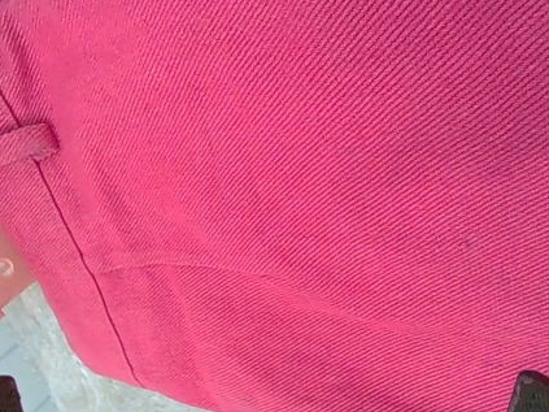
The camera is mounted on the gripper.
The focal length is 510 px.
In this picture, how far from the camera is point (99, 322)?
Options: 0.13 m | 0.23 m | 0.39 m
0.23 m
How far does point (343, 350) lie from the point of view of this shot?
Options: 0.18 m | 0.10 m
0.18 m
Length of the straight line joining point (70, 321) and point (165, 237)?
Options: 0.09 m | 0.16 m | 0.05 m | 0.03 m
0.09 m
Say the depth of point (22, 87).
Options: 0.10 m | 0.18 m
0.18 m
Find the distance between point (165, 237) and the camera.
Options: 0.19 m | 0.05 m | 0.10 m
0.19 m
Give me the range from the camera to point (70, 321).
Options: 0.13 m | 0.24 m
0.24 m
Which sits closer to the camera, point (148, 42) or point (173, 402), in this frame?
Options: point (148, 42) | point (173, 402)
point (148, 42)
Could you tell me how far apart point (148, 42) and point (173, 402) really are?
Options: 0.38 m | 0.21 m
0.21 m
